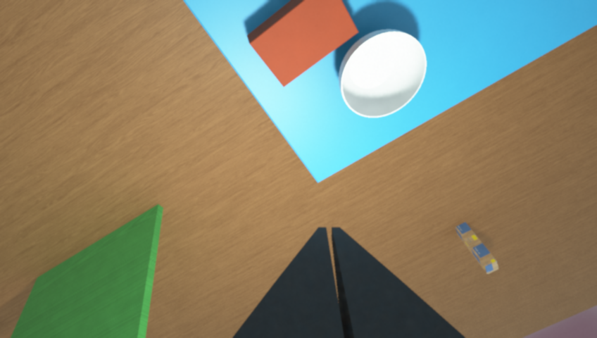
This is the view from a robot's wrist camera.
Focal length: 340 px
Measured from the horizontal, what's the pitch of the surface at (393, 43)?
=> 37°
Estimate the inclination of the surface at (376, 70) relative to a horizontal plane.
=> 0°
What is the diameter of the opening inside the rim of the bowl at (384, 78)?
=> 0.118m
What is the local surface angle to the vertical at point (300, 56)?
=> 90°
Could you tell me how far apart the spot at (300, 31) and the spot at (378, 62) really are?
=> 0.137m
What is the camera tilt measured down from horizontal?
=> 50°
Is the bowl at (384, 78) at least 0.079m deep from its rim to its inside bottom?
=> no
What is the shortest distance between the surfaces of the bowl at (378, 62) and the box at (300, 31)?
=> 0.010m
